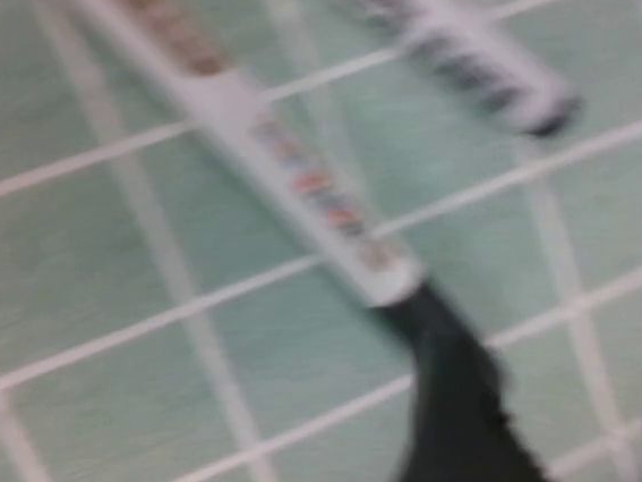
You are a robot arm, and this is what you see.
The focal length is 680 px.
1. Using depth, how far is the spot at 262,313 from the spot at 362,193?
37mm.
2. At which pixel can you see a pen, and how far away, in millimeters?
287,172, 142mm
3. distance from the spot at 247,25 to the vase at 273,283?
Not in the image.
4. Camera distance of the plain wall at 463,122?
No plain wall in this image.
5. the spot at 100,254 further than 80mm from cam
Yes.
